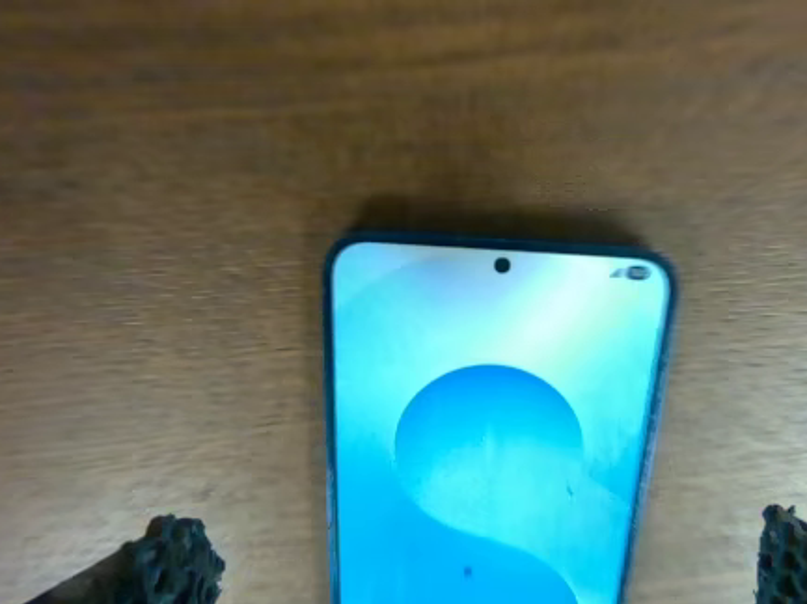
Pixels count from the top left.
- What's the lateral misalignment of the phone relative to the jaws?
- right by 0.2 centimeters
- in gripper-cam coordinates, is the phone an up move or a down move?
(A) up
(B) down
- A
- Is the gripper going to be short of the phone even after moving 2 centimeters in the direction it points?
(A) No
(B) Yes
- B
